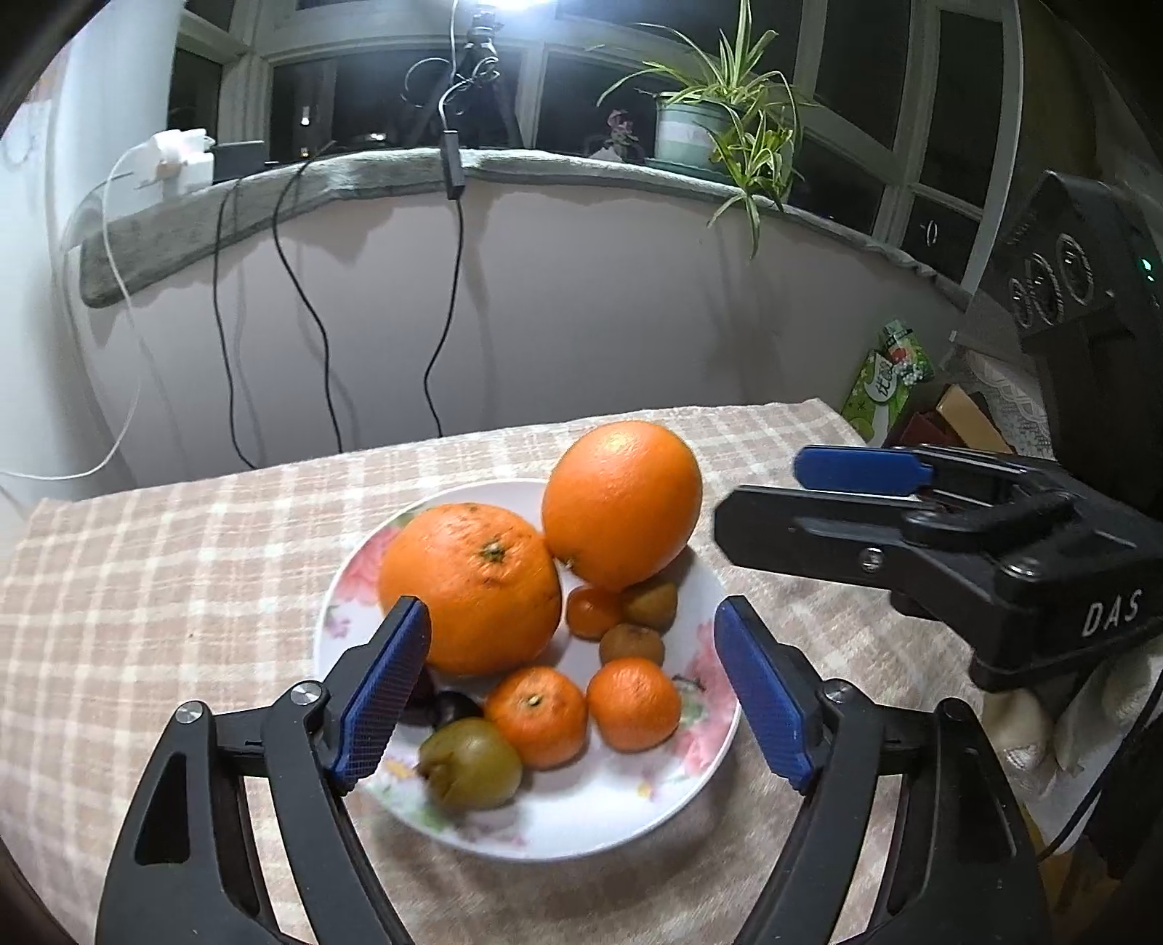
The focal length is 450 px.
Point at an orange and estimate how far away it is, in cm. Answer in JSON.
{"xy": [482, 572], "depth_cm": 15.1}
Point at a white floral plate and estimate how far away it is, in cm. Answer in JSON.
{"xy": [608, 799], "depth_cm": 12.9}
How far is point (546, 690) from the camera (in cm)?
14.5
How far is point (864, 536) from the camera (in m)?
0.074
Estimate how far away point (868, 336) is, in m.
0.644
